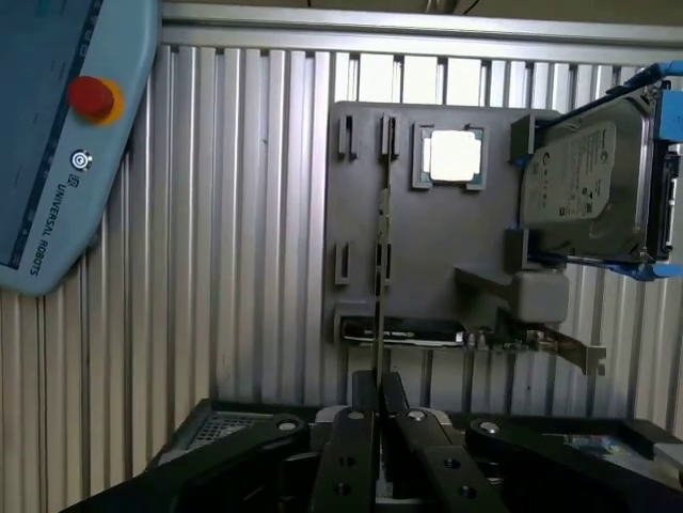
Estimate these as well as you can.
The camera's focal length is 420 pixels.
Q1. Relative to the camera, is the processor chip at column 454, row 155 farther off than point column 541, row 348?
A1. yes

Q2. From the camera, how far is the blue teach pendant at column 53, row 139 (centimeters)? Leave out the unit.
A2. 33.4

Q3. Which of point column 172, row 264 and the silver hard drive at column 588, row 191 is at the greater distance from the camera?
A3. point column 172, row 264

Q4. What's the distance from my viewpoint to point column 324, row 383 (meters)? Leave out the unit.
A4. 0.391

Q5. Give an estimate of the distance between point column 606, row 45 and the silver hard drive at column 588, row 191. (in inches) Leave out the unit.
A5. 7.8

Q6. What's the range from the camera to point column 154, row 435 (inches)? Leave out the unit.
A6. 15.4

